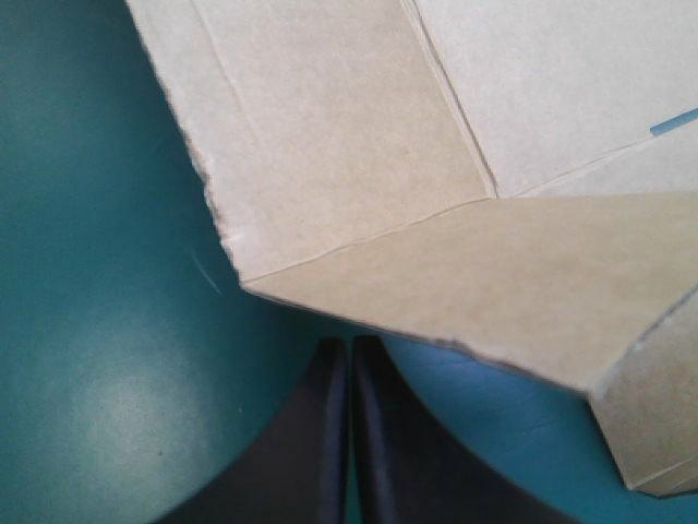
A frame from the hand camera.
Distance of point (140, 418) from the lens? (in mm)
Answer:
It's roughly 181 millimeters from the lens.
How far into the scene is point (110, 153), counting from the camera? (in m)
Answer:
0.192 meters or so.
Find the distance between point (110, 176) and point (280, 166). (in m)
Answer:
It comes to 0.060 meters.
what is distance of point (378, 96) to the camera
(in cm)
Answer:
Looks like 19.1 centimeters.
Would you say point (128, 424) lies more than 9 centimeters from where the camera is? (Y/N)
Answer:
Y
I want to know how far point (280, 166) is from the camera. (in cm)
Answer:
The camera is 18.7 centimeters from point (280, 166).
